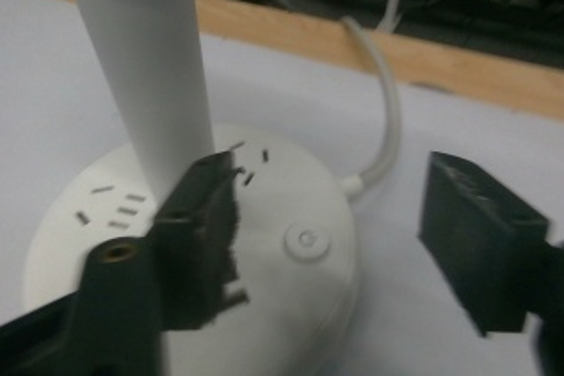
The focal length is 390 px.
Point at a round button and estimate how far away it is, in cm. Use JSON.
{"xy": [306, 239], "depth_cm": 13.5}
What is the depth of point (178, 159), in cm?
9.5
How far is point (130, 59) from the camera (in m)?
0.080
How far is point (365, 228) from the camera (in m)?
0.177
